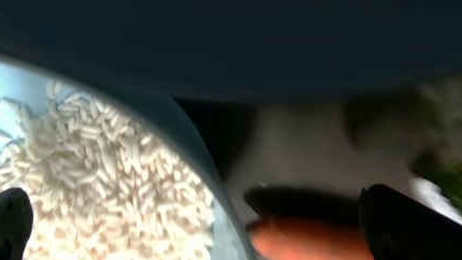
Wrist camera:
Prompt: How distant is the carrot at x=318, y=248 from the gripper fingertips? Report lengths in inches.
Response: 1.8 in

